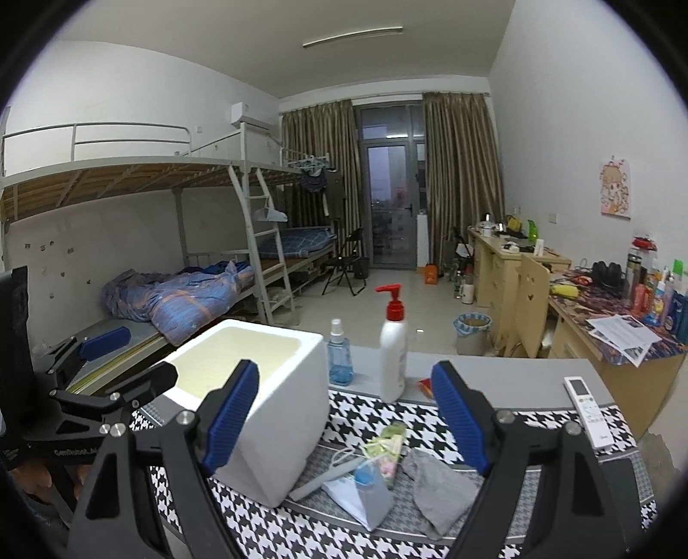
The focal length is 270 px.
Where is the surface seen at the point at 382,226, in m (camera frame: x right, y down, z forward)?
(0.566, -1.000, 3.842)

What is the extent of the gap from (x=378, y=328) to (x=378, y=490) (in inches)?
81.84

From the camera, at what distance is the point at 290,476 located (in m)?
0.257

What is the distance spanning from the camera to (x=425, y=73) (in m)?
2.631

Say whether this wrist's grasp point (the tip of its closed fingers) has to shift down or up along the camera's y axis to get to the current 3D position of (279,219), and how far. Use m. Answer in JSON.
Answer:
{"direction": "up", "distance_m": 0.634}

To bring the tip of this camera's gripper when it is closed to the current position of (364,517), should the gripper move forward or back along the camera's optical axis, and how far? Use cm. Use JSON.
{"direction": "forward", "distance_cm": 7.9}

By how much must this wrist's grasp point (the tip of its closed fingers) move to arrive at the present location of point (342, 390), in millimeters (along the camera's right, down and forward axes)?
(-7, 139, 324)

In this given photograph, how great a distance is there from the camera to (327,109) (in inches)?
129.29

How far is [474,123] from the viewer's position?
9.029 ft

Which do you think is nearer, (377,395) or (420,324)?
(377,395)

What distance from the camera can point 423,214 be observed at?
11.636 ft

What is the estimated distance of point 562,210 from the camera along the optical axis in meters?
1.388

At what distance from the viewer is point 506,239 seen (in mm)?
2095

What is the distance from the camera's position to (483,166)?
9.607ft

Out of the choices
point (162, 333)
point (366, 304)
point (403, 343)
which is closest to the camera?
point (403, 343)

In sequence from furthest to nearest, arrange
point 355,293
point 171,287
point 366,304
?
point 355,293
point 366,304
point 171,287

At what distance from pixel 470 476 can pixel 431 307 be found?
8.018 feet

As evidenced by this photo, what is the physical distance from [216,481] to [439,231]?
3.685 metres

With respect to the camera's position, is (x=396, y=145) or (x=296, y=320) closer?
(x=296, y=320)

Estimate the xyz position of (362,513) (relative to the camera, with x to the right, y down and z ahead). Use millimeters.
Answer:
(19, 243, 215)

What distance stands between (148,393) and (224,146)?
3.401 m

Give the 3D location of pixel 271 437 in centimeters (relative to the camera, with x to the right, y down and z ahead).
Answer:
(-7.1, 14.0, 22.0)

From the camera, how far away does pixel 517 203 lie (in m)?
2.412

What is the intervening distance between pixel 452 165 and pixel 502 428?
3.771m

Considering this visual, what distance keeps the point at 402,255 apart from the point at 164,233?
3177mm

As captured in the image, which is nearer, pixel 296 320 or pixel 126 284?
pixel 126 284

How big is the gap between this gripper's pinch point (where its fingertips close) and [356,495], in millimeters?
229
